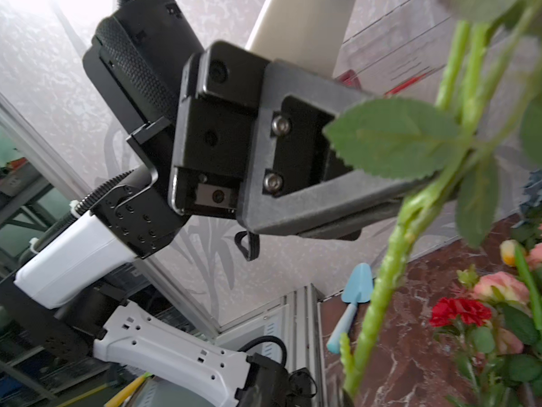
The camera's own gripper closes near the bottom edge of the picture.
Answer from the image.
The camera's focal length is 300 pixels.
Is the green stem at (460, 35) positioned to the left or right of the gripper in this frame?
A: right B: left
A
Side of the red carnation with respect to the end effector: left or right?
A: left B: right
B
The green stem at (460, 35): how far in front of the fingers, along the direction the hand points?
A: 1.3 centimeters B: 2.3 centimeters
B
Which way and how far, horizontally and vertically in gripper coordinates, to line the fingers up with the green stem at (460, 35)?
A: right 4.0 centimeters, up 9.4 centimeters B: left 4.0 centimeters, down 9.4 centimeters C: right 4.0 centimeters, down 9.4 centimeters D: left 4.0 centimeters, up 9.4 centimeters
A
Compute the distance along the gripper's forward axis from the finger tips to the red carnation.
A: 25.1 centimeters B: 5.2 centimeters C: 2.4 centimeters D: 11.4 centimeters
A
